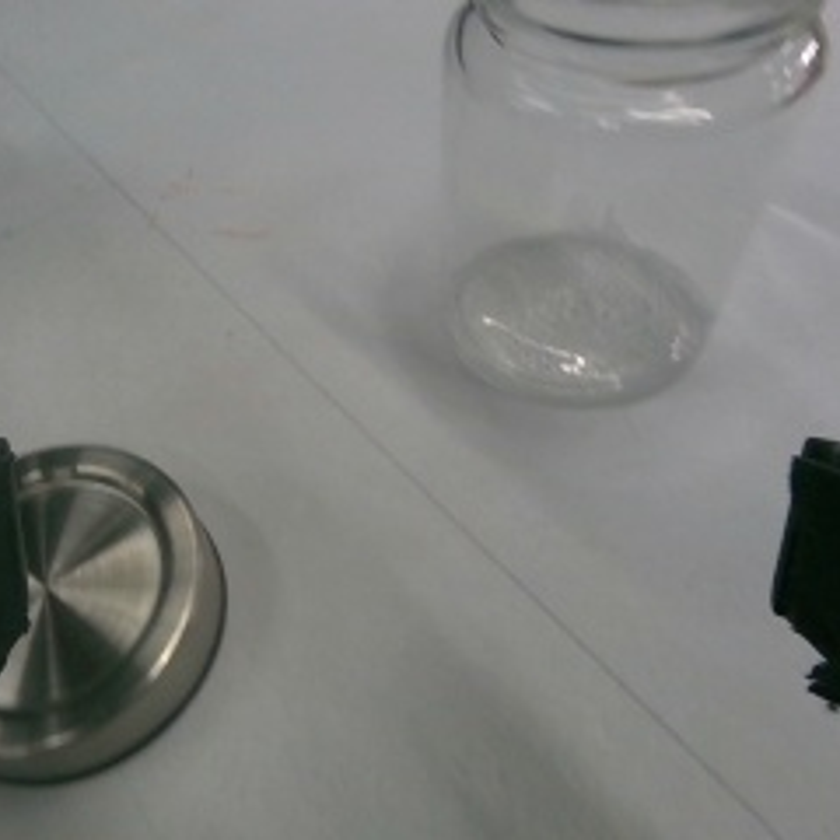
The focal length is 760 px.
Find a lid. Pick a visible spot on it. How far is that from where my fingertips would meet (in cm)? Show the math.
Where the fingertips would meet: at (387, 463), depth ≈ 11.2 cm
Lid: at (99, 607), depth ≈ 16.0 cm
Ahead = object depth - fingertip depth = 16.0 - 11.2 = 4.8 cm
Right of the fingertips ≈ -5.7 cm
Down from the fingertips ≈ 3.3 cm
Straight-line distance = √(ahead² + right² + down²) = √(4.8² + (-5.7)² + 3.3²) = 8.1 cm
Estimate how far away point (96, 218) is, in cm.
26.9
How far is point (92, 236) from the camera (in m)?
0.263
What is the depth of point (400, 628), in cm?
17.0
